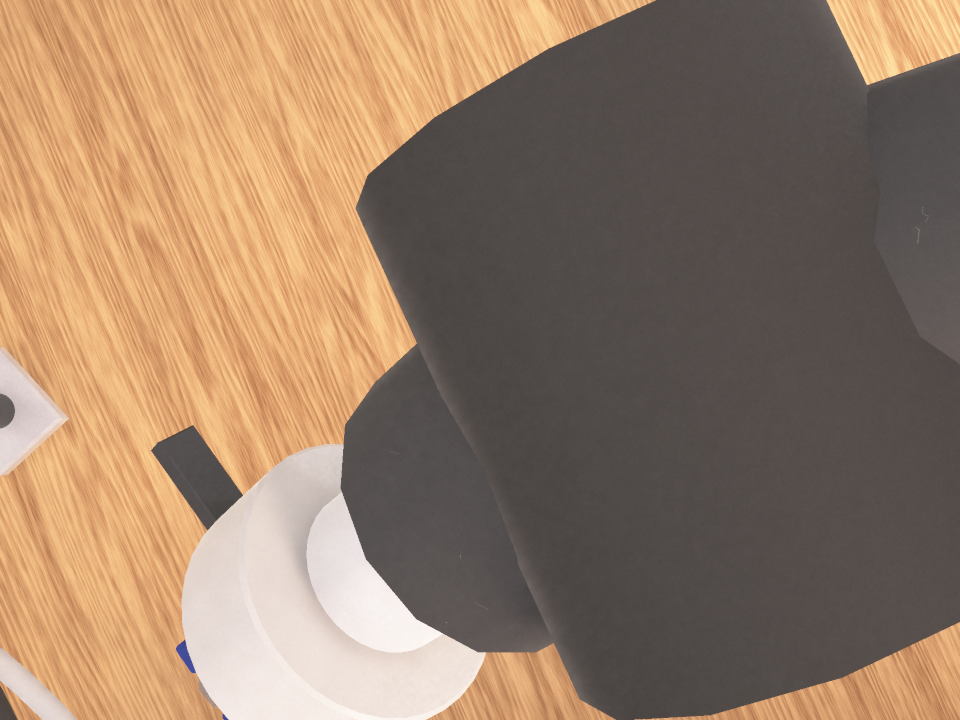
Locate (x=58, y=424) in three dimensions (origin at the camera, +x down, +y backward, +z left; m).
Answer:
(0.040, -0.667, 0.263)

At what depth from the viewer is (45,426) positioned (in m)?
0.661

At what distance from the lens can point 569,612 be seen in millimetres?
179

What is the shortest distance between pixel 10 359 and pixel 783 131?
61.1 cm

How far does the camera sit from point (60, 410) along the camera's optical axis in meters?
0.672

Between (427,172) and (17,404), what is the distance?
0.566m

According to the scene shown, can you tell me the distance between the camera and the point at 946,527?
157 mm

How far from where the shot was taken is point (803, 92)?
165mm

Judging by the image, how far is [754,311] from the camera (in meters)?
0.157

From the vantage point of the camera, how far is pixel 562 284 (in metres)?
0.162

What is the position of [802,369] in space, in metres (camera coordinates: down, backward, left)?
(0.001, -0.156, -0.047)

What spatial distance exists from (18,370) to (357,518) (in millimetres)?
516

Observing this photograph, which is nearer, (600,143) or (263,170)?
(600,143)

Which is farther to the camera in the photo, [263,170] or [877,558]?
[263,170]

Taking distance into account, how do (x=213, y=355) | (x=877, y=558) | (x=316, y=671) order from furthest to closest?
1. (x=213, y=355)
2. (x=316, y=671)
3. (x=877, y=558)

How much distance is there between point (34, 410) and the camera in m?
0.662

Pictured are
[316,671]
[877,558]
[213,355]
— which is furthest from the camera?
[213,355]

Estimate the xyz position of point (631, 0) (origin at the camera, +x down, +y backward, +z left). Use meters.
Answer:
(-0.231, -0.689, -0.098)

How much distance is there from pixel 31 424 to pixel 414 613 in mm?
515

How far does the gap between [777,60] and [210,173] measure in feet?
1.863

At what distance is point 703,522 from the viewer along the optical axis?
159 millimetres

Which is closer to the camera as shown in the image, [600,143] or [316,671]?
[600,143]

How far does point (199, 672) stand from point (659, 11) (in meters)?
0.194
